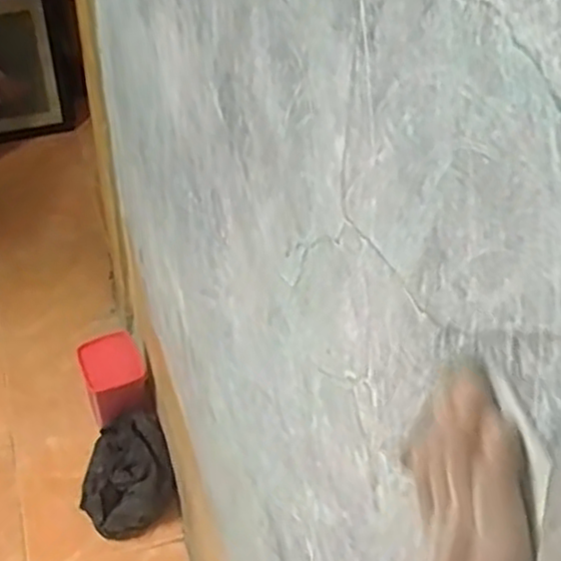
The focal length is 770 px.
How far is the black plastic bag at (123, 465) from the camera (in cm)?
156.7
